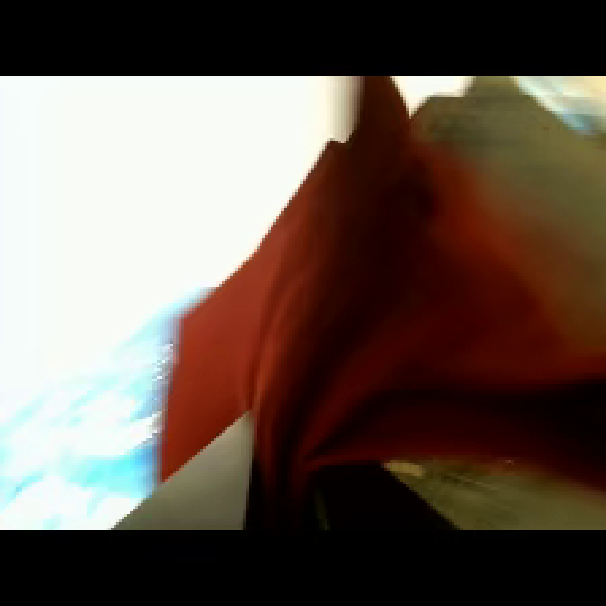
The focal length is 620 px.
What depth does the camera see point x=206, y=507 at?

10.9 centimetres.

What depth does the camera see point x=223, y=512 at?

11.1 centimetres.

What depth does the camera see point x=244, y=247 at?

70.9 centimetres.

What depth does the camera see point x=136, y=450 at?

69.0 centimetres.

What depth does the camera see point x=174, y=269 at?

72.2 centimetres.

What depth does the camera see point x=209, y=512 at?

10.7 centimetres.

